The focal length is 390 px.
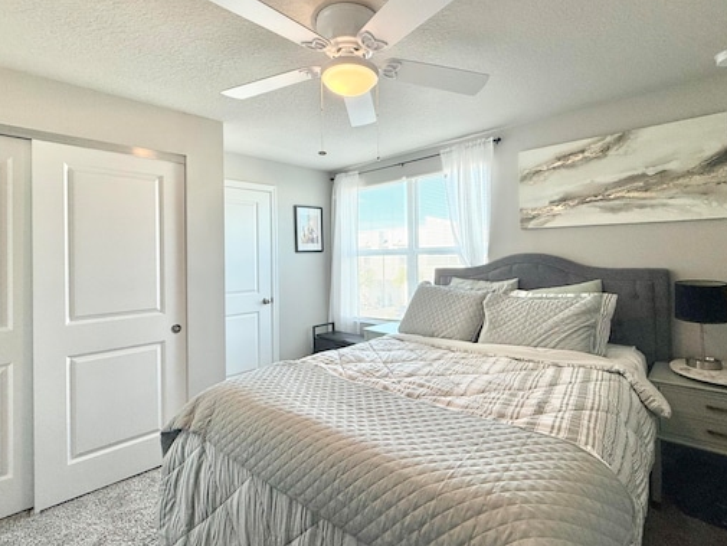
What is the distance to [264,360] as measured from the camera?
4.10 metres

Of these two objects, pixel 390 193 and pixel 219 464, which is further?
pixel 390 193

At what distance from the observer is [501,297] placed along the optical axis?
247 cm

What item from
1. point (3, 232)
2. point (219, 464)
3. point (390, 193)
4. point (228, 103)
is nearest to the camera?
point (219, 464)

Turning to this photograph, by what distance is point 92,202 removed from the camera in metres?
2.39

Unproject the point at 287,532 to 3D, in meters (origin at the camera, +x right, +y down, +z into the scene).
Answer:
(-0.23, 0.79, 1.25)

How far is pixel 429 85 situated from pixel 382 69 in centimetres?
24

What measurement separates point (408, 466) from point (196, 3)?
181cm

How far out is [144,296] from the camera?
2602 mm

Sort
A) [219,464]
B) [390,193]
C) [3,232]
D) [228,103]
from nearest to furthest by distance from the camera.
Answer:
[219,464]
[3,232]
[228,103]
[390,193]

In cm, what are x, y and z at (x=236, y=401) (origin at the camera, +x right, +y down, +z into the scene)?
(-48, 49, 157)

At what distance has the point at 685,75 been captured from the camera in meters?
2.04

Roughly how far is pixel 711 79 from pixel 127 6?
300 centimetres

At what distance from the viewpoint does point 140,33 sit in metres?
1.75

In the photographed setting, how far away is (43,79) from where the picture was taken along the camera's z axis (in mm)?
2206

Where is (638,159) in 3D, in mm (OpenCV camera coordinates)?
(1779, -735, 2335)

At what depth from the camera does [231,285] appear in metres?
3.83

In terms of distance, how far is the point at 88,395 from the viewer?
241 centimetres

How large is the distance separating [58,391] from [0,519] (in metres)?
0.64

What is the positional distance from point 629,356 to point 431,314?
1183 millimetres

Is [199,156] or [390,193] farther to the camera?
[390,193]

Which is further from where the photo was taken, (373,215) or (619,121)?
(373,215)

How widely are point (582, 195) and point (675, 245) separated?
641 mm
